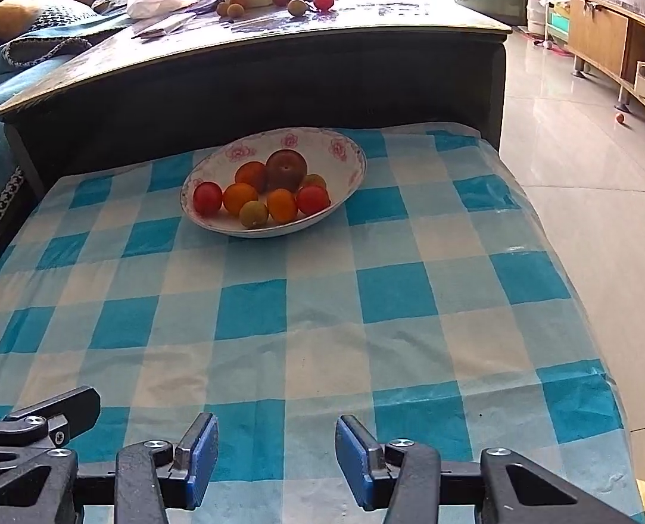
[request] What's the z-distance of the spot at (133, 431) from the camera?
[reply] approx. 26.2 centimeters
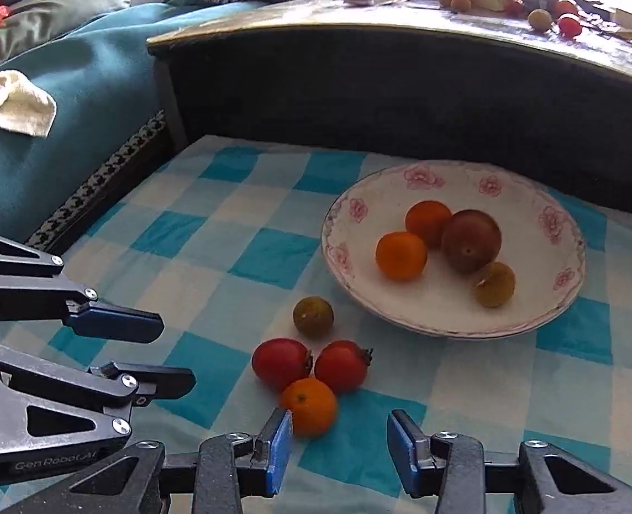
[request] What's the z-distance of the spot at (432, 84) from the camera?
[reply] approx. 31.6 centimeters
